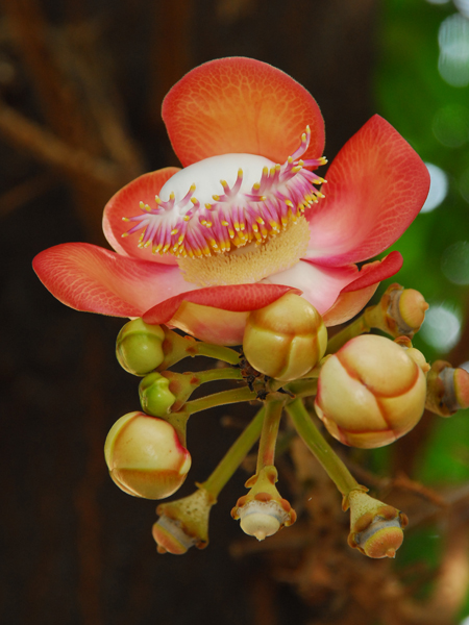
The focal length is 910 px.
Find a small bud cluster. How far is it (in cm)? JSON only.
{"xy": [280, 378], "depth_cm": 21.3}
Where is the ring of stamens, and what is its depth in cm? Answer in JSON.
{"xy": [230, 210], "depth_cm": 22.7}
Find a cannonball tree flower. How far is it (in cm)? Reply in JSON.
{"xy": [246, 210], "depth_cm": 22.7}
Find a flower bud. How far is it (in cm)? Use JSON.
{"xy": [370, 392], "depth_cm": 19.9}
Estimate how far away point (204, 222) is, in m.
0.225
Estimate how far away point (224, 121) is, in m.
0.253
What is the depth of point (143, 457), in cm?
21.3
